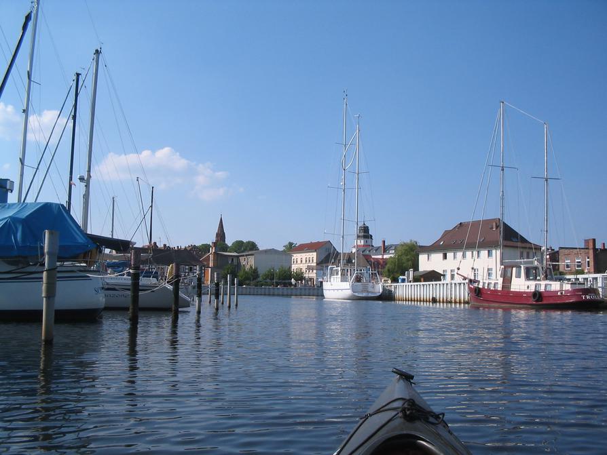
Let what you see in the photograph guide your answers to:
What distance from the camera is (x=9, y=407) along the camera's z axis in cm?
814

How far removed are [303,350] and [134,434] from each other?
9.46 metres

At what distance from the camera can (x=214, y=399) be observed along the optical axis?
9.08m

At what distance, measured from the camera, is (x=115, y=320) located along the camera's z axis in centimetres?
2603

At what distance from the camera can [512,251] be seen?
7844 cm

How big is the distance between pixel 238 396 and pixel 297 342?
30.5ft

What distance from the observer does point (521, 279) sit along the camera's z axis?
46844mm

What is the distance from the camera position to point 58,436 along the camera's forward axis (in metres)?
6.86

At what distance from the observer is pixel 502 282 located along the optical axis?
48.2 m

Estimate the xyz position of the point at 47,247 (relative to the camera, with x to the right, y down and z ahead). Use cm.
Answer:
(-704, 56, 1516)

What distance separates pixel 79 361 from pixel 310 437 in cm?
763

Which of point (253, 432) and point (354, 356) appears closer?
point (253, 432)

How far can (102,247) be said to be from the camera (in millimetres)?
28859

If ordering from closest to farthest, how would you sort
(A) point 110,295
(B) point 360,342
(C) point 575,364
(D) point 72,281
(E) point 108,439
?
(E) point 108,439, (C) point 575,364, (B) point 360,342, (D) point 72,281, (A) point 110,295

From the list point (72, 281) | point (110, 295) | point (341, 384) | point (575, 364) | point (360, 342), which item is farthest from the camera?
point (110, 295)

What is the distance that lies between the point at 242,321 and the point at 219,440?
71.4 ft

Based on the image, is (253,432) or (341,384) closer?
(253,432)

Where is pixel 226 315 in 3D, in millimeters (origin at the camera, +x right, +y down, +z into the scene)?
(-4763, 5455, 34125)

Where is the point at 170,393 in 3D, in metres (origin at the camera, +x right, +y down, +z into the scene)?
(-2.27, 2.85, 9.46)

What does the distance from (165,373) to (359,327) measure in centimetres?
1521

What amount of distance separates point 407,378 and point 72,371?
783cm

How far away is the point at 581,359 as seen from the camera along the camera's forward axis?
14.7m

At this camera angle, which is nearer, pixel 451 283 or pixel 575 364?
pixel 575 364
